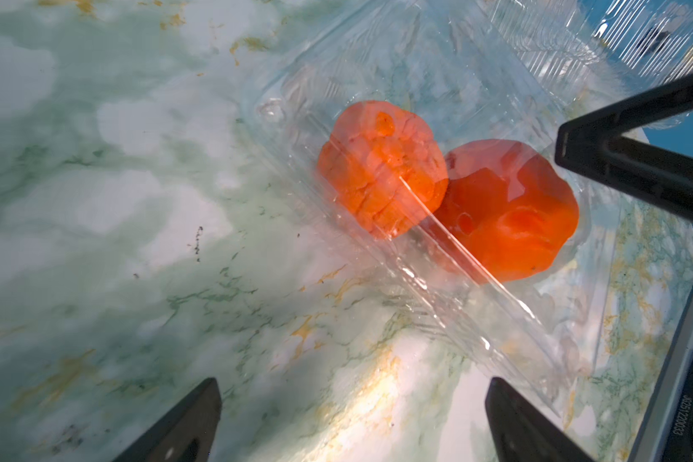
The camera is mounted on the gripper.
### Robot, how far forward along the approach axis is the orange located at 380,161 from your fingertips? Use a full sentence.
Depth-wise, along the approach, the orange located at 380,161 lies in front of the fingers by 2.5 in.

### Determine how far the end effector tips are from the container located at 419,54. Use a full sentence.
The distance separating the container located at 419,54 from the fingertips is 9.3 in.

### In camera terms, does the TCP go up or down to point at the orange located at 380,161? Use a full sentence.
In this camera frame, the fingers aim at the orange located at 380,161 once they move up.

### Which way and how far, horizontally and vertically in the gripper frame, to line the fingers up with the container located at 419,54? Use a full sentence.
The in-plane displacement from the gripper axis to the container located at 419,54 amounts to 2.3 in right and 4.1 in up.

